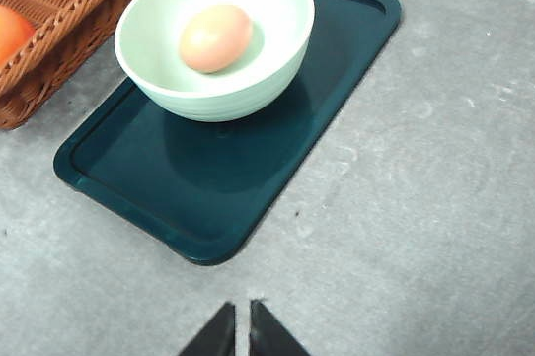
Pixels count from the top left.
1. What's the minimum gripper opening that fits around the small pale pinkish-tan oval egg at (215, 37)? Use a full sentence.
A grasp on the small pale pinkish-tan oval egg at (215, 37) requires a jaw opening of about 0.058 m.
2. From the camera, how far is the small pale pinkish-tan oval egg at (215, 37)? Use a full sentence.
From the lens, the small pale pinkish-tan oval egg at (215, 37) is about 0.321 m away.
